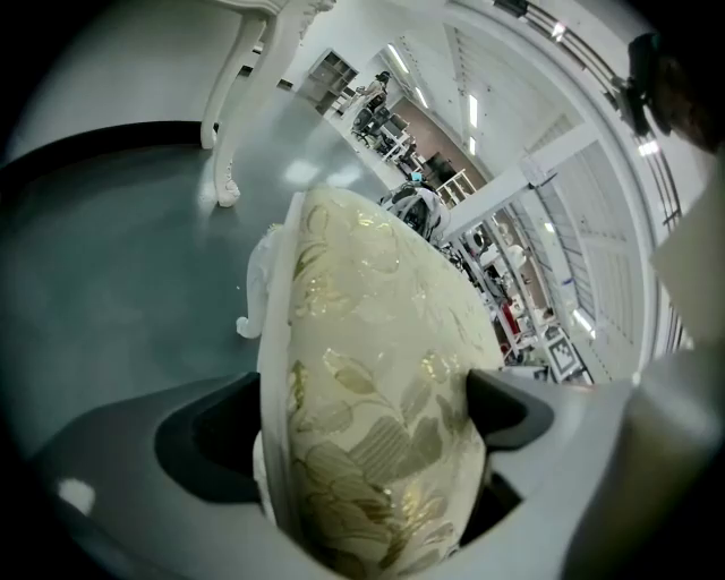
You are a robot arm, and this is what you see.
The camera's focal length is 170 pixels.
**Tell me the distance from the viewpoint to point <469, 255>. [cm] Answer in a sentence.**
In this image, the depth of point <469, 255> is roughly 179 cm.

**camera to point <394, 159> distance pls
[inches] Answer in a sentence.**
Point <394, 159> lies at roughly 174 in from the camera.

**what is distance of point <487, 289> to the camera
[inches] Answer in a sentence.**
Point <487, 289> sits 69 in from the camera.

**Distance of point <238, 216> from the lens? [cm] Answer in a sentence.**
Point <238, 216> has a depth from the camera of 46 cm.

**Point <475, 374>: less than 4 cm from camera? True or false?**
False.

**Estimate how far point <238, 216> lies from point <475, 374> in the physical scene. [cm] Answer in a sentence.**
The vector from point <475, 374> to point <238, 216> has a length of 68 cm.

